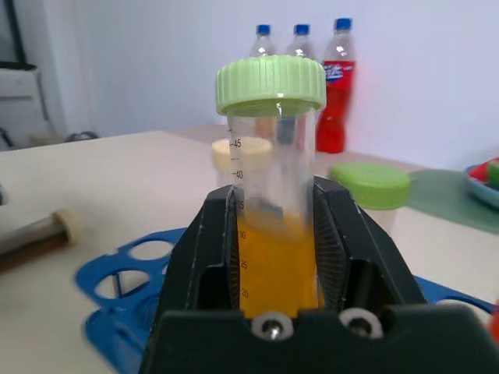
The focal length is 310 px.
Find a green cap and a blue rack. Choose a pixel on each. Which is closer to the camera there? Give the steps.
Green cap: at (281, 78), depth ≈ 7.7 cm
Blue rack: at (117, 329), depth ≈ 14.2 cm
Comparison: 7.7 < 14.2
Answer: green cap
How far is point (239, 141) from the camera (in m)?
0.086
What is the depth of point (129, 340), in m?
0.138
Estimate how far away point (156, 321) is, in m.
0.065
